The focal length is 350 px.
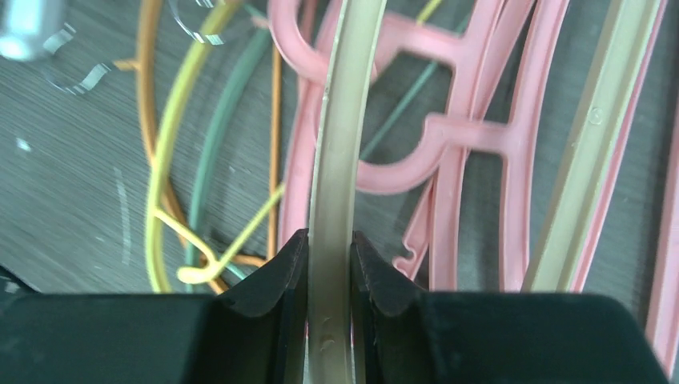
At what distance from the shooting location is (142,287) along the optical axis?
0.273 meters

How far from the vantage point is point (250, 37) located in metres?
0.266

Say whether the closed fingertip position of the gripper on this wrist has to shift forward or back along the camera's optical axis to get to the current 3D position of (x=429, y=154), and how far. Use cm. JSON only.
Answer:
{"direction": "forward", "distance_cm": 5.3}

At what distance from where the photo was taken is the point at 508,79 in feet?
0.740

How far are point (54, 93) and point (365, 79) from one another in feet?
1.023

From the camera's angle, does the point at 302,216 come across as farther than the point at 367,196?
No

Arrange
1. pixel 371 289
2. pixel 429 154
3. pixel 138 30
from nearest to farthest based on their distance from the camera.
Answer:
pixel 371 289 < pixel 429 154 < pixel 138 30

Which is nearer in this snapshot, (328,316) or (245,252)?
(328,316)

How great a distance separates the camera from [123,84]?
0.931 ft

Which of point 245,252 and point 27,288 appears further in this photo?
point 27,288

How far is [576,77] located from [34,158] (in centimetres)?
42.7

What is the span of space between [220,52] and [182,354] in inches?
11.06

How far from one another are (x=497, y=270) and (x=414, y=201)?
0.071m

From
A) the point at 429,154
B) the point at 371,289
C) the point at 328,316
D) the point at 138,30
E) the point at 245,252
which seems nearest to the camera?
the point at 371,289

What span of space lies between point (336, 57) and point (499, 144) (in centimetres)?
13.0

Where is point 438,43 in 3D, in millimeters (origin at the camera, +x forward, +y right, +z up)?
(203, 61, 90)

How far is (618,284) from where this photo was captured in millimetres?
215

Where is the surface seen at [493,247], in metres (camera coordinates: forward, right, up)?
(0.229, 0.105, -0.034)

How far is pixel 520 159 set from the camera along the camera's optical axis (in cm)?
20.5

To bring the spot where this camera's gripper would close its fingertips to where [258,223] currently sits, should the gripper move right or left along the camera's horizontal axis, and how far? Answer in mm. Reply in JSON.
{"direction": "left", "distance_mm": 52}

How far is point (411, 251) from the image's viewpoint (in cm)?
21.7

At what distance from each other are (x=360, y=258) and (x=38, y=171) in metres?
0.326

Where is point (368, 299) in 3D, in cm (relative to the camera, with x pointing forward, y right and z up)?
(7.7, 0.7, -2.3)

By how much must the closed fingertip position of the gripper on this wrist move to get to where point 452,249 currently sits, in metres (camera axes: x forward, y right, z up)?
(0.058, 0.074, -0.014)

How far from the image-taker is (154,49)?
0.917ft

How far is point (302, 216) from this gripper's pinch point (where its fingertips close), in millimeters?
63

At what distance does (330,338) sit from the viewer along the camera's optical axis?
115mm
